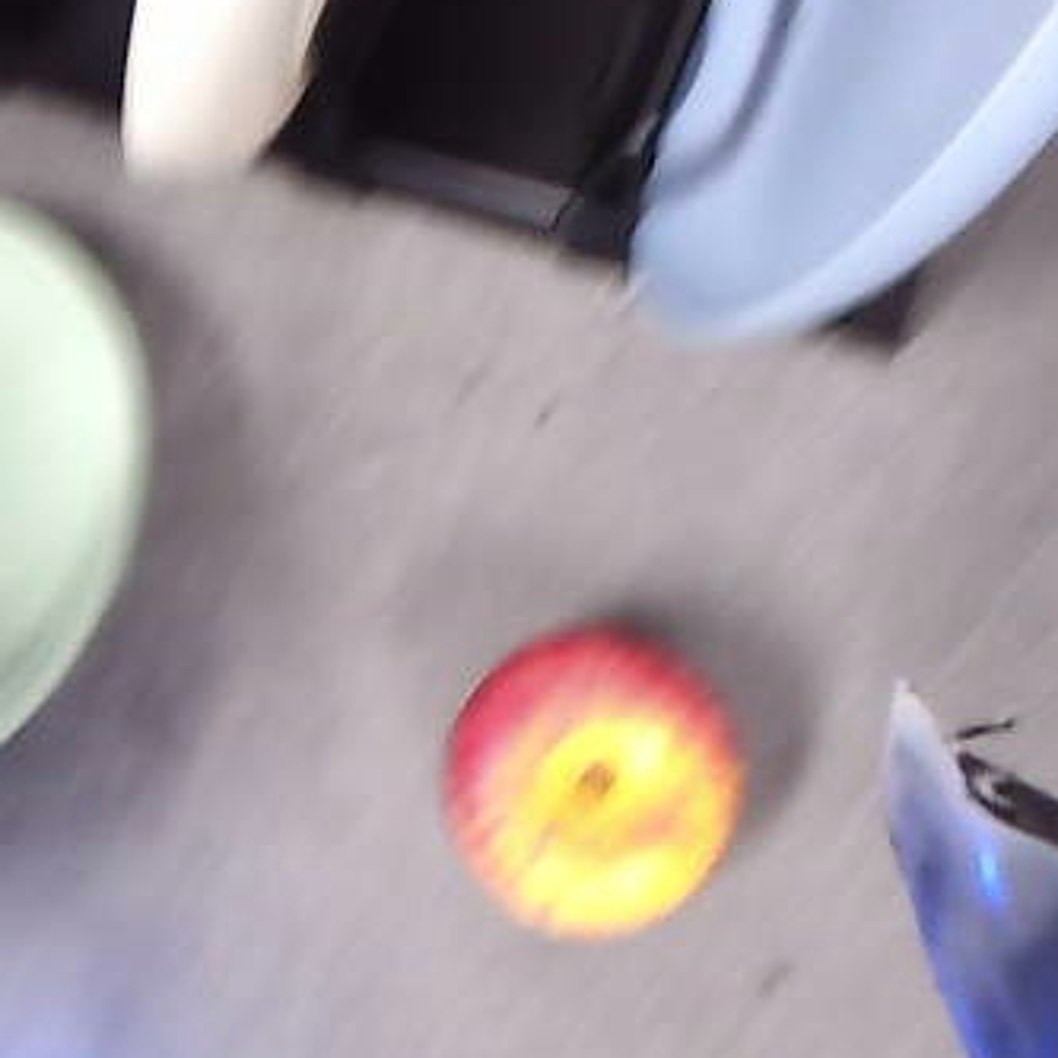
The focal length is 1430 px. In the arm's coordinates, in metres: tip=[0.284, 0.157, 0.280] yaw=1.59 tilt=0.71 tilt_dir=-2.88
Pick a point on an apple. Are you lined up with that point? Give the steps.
Apple: at (595, 779)
Going straight down, the gripper lands at: (590, 882)
Offset right in the picture ~ 0.005 m
Offset up in the picture ~ 0.020 m
Picture right, in the arm's axes = (cos(yaw), sin(yaw)) = (cos(1.59), sin(1.59)) = (-0.019, 1.000)
Picture up, in the arm's axes = (-sin(yaw), cos(yaw)) = (-1.000, -0.019)
Move = offset right * picture right + offset up * picture up = 0.005 * (-0.019, 1.000) + 0.020 * (-1.000, -0.019) = (-0.020, 0.005) m
Goal = tip + move = (0.284, 0.157) + (-0.020, 0.005) = (0.264, 0.162) m
Distance to move = sqrt((-0.020)**2 + 0.005**2) = 0.021 m
Lined up (within 0.02 m)? 0.021 >= 0.02, so no
